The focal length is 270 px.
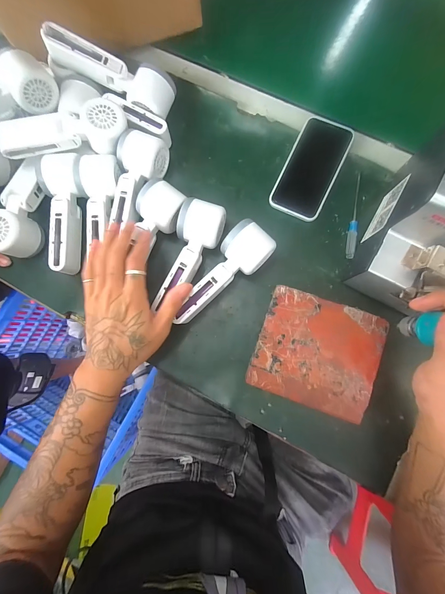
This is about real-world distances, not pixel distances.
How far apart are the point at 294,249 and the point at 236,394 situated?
0.220 m

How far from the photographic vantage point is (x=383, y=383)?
0.366 meters

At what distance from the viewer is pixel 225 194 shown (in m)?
0.405

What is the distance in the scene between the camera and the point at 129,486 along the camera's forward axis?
465 mm

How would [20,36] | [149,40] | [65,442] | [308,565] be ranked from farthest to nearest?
[308,565] → [149,40] → [20,36] → [65,442]

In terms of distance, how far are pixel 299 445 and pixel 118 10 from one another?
655 mm

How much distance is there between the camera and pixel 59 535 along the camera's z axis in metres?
0.297

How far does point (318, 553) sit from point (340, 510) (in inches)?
31.96

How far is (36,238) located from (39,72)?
0.213m

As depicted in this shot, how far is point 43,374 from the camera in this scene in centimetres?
50.6

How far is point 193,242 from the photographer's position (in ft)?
1.177

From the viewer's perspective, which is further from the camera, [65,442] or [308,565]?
[308,565]

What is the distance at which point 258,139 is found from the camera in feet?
1.346

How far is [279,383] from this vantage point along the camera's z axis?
32.8 cm

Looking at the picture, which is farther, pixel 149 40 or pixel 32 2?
pixel 149 40

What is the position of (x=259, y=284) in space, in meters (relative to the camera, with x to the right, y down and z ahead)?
(0.053, -0.017, 0.381)

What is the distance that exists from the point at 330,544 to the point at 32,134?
1.430 metres

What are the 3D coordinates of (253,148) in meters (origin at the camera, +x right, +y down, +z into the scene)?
(0.047, -0.227, 0.410)

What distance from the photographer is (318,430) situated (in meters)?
0.361

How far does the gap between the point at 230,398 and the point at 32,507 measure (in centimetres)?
24.2

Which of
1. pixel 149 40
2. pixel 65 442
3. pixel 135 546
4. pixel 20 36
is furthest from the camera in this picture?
pixel 149 40

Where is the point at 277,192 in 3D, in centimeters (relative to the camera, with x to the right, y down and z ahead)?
(8.0, -15.1, 38.9)
